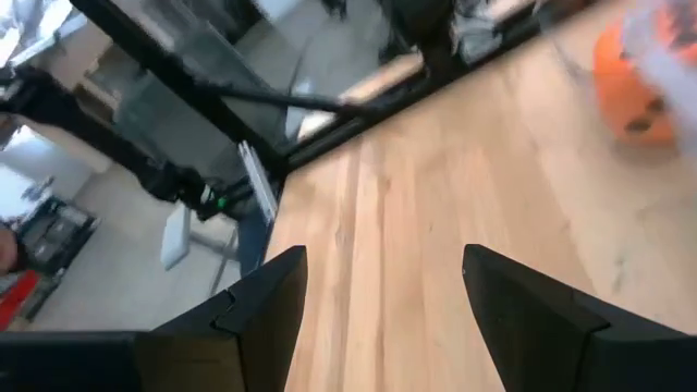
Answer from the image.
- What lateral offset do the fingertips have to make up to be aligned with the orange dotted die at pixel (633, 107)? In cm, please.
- Estimate: 21.3 centimetres to the right.
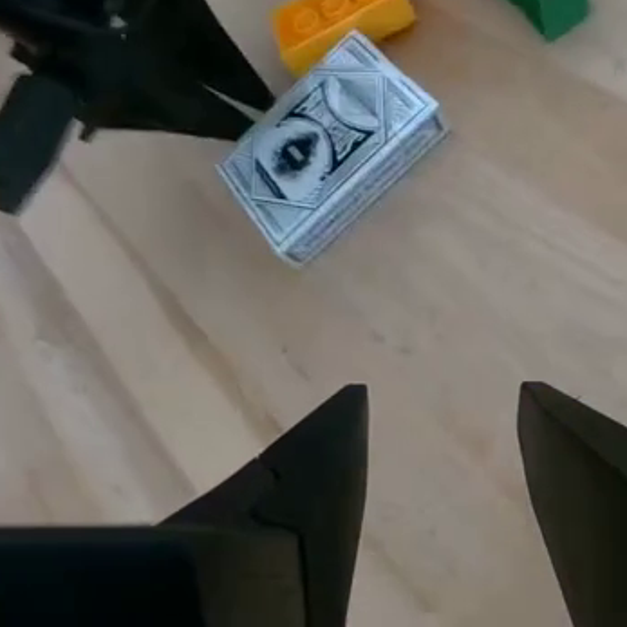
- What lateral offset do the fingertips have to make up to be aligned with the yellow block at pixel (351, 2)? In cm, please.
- Estimate: 2.6 centimetres to the left.
